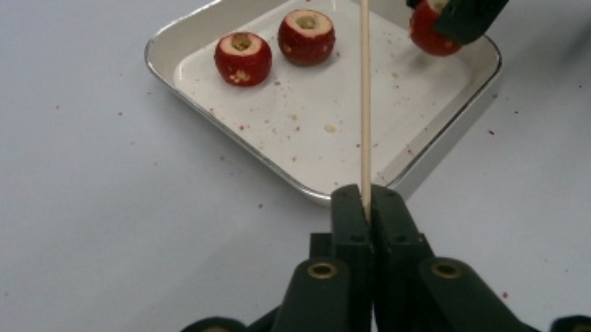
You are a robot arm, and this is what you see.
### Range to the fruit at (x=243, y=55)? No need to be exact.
17 cm

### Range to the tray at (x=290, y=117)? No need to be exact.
18 cm

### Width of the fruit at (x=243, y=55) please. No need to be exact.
3 cm

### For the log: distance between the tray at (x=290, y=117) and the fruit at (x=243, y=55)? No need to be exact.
4 cm

